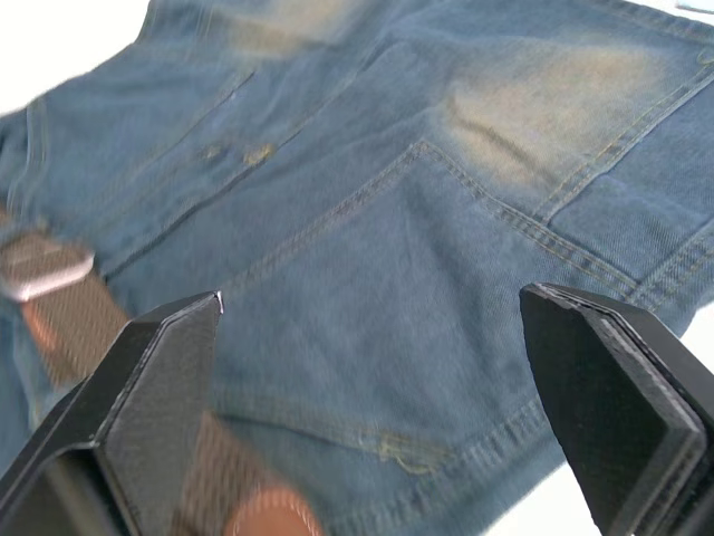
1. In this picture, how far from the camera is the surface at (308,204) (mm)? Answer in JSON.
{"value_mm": 259}
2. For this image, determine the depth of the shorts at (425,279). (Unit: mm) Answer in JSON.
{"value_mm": 220}
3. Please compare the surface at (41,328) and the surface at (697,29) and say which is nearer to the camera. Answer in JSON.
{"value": "surface at (41,328)"}
